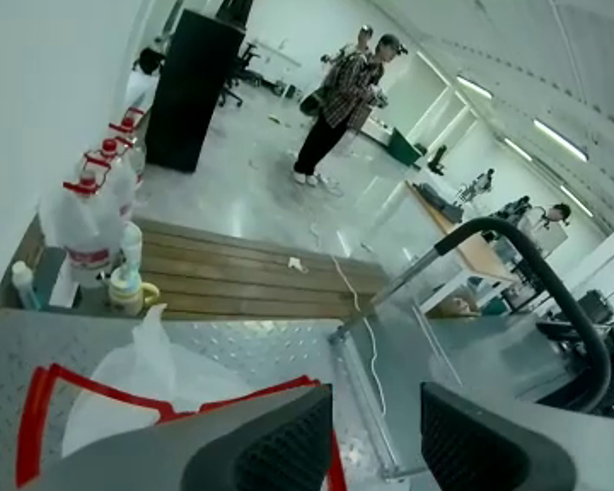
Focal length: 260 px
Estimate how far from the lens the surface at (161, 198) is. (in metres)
Around 1.63 m.
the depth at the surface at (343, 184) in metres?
3.24 m.
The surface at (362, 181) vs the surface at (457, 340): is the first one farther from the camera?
Yes.
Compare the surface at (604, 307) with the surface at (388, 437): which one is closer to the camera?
The closer one is the surface at (388, 437).
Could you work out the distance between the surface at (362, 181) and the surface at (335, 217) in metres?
Approximately 1.42 m.
